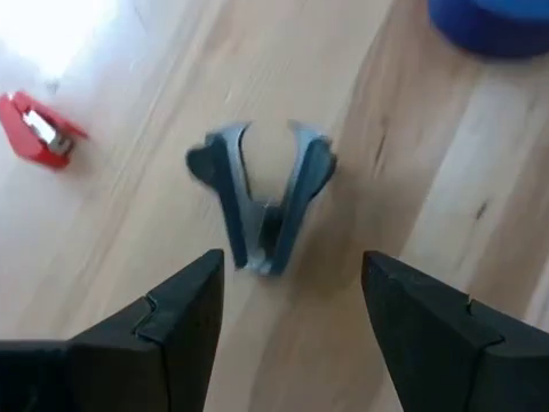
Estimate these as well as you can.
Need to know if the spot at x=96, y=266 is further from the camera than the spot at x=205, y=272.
Yes.
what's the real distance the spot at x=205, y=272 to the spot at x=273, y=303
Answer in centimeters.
I'd say 6.3cm.
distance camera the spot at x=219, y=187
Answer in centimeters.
Close to 13.0cm.
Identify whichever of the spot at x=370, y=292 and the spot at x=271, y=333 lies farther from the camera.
My answer is the spot at x=271, y=333.
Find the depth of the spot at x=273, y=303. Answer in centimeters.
Depth: 14.3cm.
